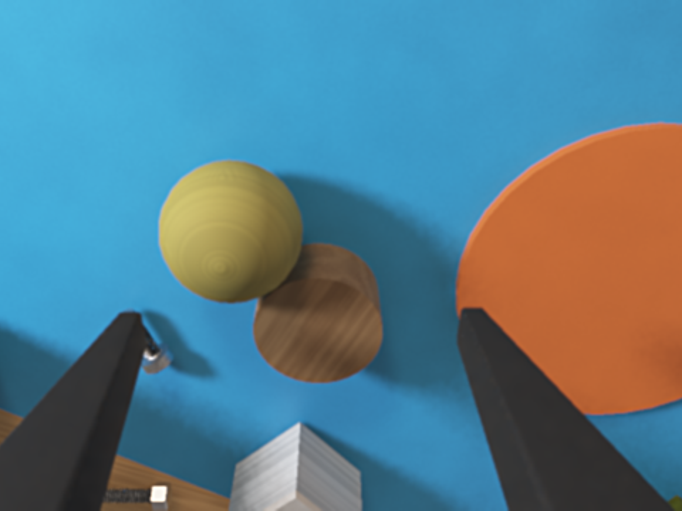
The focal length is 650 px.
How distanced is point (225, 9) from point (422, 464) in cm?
17.9

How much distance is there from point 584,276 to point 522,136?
0.050 meters

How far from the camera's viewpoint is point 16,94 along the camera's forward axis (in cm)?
18.0

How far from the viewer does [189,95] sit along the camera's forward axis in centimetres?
18.1

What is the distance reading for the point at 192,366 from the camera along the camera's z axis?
0.229 metres

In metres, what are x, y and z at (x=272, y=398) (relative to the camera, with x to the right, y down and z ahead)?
(-0.025, 0.052, 0.236)

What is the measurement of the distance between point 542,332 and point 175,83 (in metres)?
0.139

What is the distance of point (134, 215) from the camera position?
199 mm

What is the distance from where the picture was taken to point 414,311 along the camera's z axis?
0.714ft

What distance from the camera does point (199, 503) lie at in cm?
26.4

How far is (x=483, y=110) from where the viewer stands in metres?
0.184

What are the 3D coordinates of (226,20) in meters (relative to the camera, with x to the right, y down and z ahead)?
(-0.030, -0.063, 0.171)

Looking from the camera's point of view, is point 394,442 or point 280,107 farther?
point 394,442

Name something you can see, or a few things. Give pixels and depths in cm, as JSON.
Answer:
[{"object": "block", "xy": [296, 477], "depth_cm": 21.7}, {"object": "ball", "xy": [230, 232], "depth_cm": 16.0}, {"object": "coaster", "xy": [624, 264], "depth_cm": 20.5}, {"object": "cylinder", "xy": [320, 317], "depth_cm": 19.3}, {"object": "bolt", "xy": [154, 354], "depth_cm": 21.6}]

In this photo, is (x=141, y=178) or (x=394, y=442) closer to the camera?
(x=141, y=178)

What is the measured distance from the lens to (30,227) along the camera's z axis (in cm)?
20.1

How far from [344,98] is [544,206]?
0.067 meters

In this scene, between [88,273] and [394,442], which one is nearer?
[88,273]
